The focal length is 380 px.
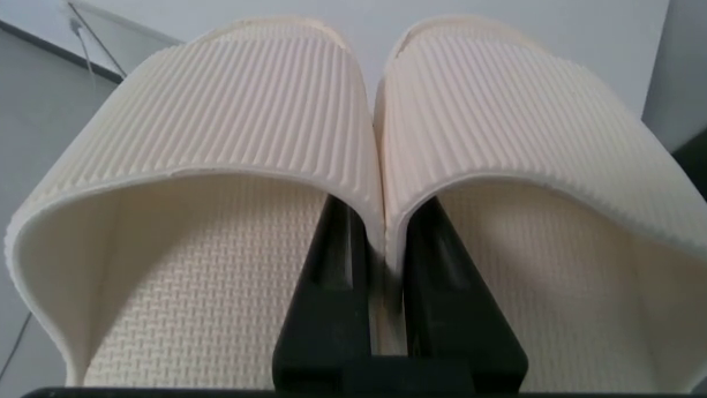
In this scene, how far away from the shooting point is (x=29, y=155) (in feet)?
4.374

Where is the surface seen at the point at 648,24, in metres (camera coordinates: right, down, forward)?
(0.304, -0.180, 0.383)

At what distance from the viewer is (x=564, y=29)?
0.399 metres

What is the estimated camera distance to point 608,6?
388 millimetres

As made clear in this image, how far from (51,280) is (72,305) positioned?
0.047 feet

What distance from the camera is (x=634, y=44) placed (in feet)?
1.285

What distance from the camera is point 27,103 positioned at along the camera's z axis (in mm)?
1415

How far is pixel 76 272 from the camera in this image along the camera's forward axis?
15.9 centimetres

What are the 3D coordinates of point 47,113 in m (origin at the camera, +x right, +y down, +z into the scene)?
(-1.147, -0.321, 1.389)

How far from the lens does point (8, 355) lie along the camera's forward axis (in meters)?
1.096

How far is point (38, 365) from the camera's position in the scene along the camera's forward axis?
3.538ft

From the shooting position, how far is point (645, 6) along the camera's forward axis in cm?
37.9

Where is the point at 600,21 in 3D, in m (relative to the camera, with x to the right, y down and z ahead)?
(0.261, -0.188, 0.394)
